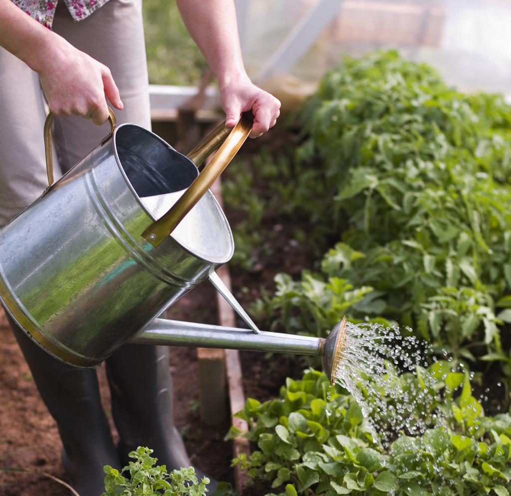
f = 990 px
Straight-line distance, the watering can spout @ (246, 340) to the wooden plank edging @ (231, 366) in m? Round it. roughly 0.6 m
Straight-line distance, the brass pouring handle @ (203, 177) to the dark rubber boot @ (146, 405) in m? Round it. roughly 0.6 m
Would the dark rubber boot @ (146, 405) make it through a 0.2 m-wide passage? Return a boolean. true
